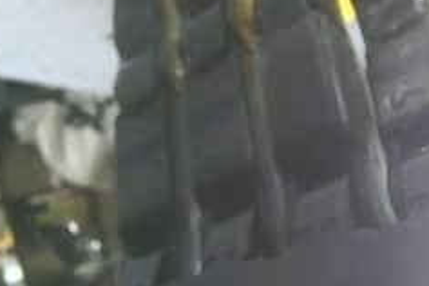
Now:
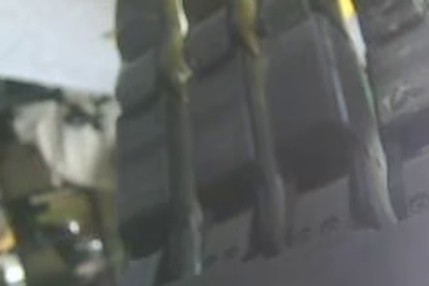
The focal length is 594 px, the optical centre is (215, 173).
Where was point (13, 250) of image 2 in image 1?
[12, 250]
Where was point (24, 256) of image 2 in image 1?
[23, 256]
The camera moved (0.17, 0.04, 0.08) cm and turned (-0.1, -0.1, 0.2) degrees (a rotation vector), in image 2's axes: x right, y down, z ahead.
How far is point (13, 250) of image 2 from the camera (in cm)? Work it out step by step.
In image 1: (12, 250)
Lens distortion: small
Without the rotation = (12, 250) rotated by (0.1, 0.1, -0.2) degrees = (13, 250)
Parallax in x = 13 - 13 = 0 px, too small to triangulate
Depth ≈ 125.3 cm
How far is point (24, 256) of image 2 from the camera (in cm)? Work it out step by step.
In image 1: (23, 256)
Lens distortion: small
Without the rotation = (23, 256) rotated by (0.1, 0.1, -0.2) degrees = (24, 256)
Parallax in x = 24 - 24 = 0 px, too small to triangulate
Depth ≈ 122.5 cm
